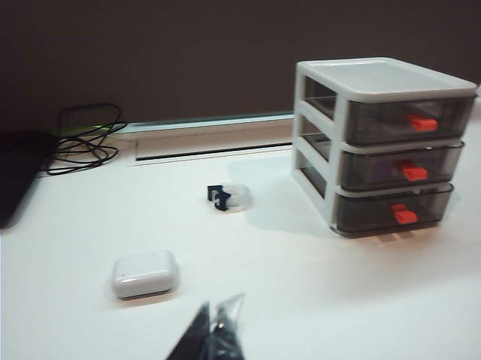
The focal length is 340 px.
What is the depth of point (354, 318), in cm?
27.9
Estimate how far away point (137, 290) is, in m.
0.296
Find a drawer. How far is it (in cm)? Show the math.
Location: (372, 171)
Endpoints: (340, 172), (456, 162)
Size in pixels = √((456 − 340)² + (172 − 162)²) = 116 px
Physical size ≈ 12.0 cm
Depth = focal length × physical size ÷ size in pixels = 340 × 12.0 ÷ 116 = 35.2 cm
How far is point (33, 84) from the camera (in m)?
0.586
